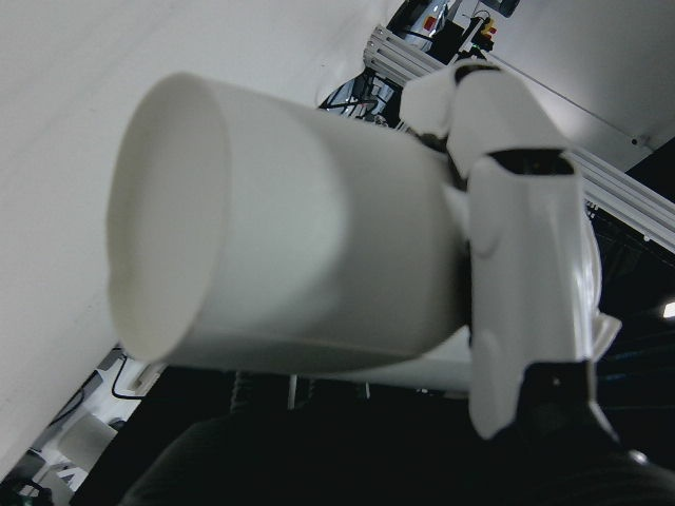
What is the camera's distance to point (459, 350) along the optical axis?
0.420ft

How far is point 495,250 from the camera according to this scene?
100mm

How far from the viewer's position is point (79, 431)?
0.894 m

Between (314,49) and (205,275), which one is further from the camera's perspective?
(314,49)

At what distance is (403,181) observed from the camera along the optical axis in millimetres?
115

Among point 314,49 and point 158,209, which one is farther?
point 314,49

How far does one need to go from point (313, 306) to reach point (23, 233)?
33.3cm

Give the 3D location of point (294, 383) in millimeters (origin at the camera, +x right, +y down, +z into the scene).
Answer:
(-14, 40, 153)

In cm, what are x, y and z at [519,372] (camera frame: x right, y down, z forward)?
(3.5, 2.2, 9.4)

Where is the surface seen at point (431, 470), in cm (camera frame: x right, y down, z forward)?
(2.0, 4.7, 10.6)

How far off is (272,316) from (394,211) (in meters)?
0.036

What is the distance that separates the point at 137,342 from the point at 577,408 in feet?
0.315

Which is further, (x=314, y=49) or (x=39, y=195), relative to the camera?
(x=314, y=49)

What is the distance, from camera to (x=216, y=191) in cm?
9.9

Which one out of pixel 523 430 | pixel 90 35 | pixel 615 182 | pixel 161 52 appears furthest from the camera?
pixel 615 182

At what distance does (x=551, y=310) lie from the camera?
0.305ft

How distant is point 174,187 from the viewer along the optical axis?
109 millimetres

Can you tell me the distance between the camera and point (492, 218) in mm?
101

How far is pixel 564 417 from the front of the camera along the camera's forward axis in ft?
0.288

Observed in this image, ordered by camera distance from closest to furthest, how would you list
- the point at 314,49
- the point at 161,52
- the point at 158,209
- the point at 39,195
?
1. the point at 158,209
2. the point at 39,195
3. the point at 161,52
4. the point at 314,49

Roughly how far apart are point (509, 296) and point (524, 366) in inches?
0.53

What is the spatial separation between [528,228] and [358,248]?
0.035m

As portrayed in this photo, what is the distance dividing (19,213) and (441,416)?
0.334 m
